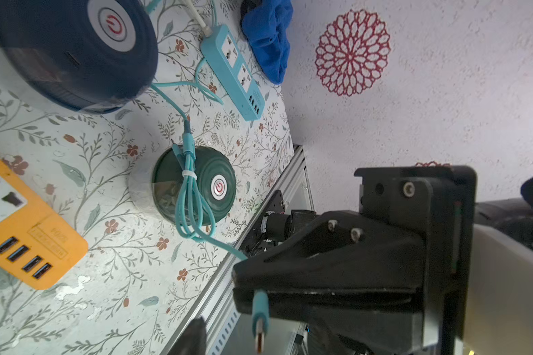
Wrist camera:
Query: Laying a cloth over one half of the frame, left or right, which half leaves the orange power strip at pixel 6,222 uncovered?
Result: Right.
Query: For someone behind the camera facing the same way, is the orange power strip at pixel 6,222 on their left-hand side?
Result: Yes.
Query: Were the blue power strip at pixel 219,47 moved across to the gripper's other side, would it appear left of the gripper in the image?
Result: No.
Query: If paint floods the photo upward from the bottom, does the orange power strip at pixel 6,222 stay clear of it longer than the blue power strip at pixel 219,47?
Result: No.
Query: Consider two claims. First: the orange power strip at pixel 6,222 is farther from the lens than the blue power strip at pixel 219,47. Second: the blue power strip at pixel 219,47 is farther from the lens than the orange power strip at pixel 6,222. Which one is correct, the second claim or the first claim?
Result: The second claim.
